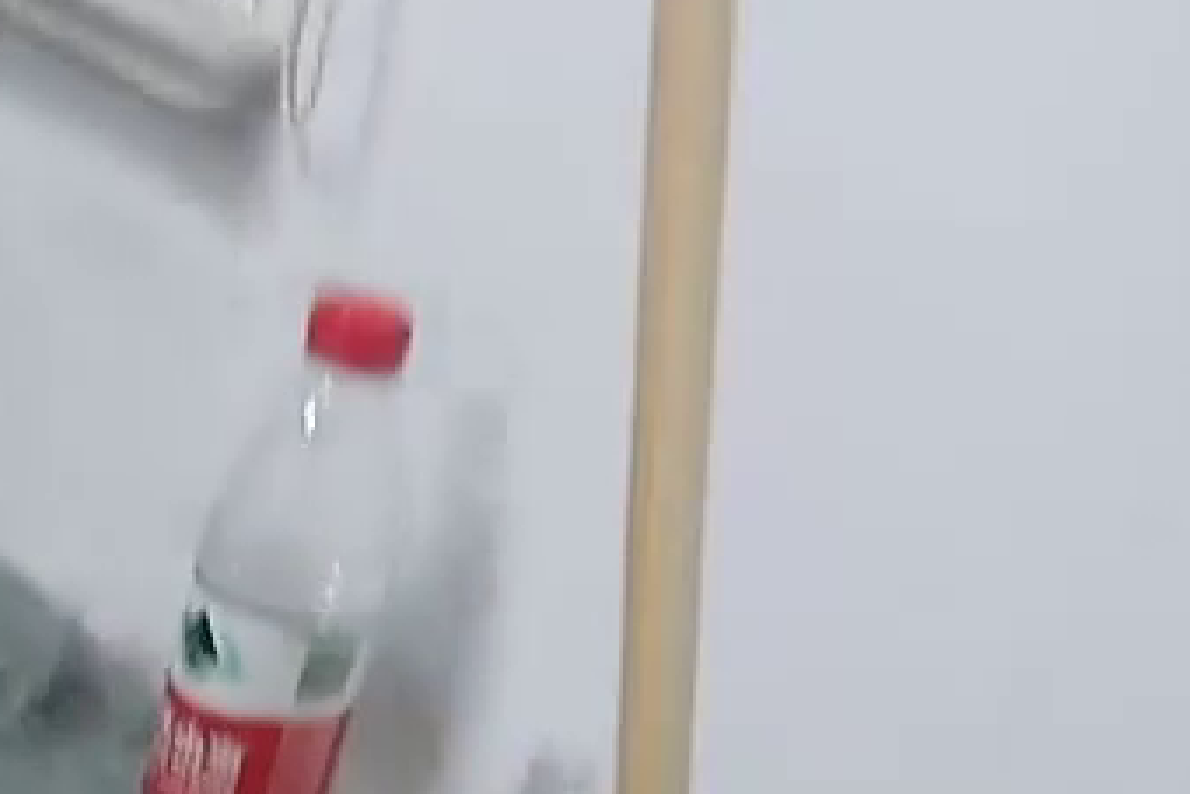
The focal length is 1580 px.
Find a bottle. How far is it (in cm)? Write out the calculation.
Location: (306, 515)
Edges: (194, 581), (374, 628)
Span in the image = √((374 - 194)² + (628 - 581)²) = 186 px
Physical span ≈ 5.8 cm
Distance from the camera = focal length · physical span / span in the image = 1580 · 5.8 / 186 = 49.3 cm
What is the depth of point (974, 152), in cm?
44.1
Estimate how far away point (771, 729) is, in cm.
50.3
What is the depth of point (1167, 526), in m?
0.429
